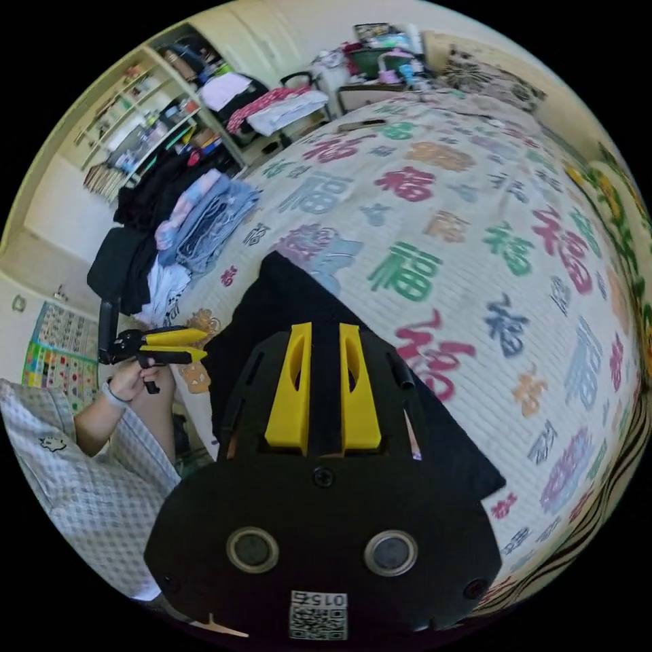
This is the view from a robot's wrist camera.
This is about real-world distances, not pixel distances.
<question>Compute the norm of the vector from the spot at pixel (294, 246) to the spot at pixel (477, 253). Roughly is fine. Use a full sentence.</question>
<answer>Measured point to point, the spot at pixel (294, 246) and the spot at pixel (477, 253) are 32 centimetres apart.</answer>
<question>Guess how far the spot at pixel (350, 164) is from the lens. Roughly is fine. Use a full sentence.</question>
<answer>The spot at pixel (350, 164) lies at roughly 37 centimetres from the camera.</answer>
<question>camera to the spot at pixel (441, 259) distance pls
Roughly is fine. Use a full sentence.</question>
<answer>Looking through the camera, the spot at pixel (441, 259) is about 25 centimetres away.</answer>
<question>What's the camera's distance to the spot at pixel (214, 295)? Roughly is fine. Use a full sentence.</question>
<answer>From where the picture was taken, the spot at pixel (214, 295) is about 38 centimetres away.</answer>
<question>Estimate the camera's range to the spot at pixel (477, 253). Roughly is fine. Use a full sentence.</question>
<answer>From the lens, the spot at pixel (477, 253) is about 23 centimetres away.</answer>
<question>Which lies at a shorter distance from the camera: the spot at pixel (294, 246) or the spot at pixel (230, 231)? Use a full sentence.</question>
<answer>The nearer to the camera, of the spot at pixel (294, 246) and the spot at pixel (230, 231), is the spot at pixel (294, 246).</answer>
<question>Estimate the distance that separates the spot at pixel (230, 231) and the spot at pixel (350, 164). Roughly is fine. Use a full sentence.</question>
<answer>In the real scene, the spot at pixel (230, 231) and the spot at pixel (350, 164) are separated by 34 centimetres, point to point.</answer>
